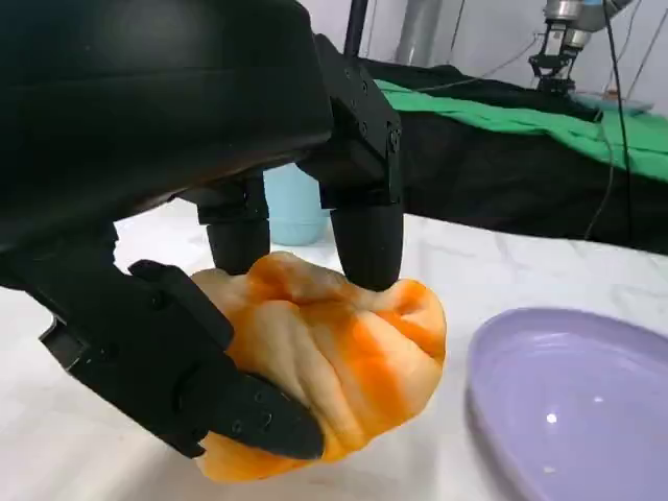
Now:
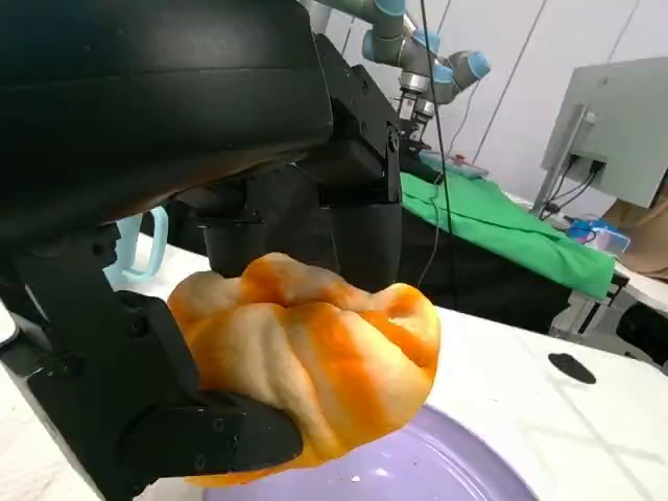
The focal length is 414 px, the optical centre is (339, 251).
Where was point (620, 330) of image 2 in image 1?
out of view
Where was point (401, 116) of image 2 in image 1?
[547, 53]
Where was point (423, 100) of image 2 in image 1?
[571, 30]
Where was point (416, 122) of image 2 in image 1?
[565, 57]
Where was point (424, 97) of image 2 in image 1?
[573, 26]
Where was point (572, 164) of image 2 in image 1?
out of view
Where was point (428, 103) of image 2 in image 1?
[578, 33]
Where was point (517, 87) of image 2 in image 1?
out of view
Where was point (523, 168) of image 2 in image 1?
out of view
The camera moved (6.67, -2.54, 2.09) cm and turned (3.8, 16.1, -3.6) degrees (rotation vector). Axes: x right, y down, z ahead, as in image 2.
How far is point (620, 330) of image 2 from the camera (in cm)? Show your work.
Same point in image 1: out of view, so can't triangulate
Estimated depth: about 152.9 cm
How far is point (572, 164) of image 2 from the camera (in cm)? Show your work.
Same point in image 1: out of view, so can't triangulate
Estimated depth: about 127.9 cm
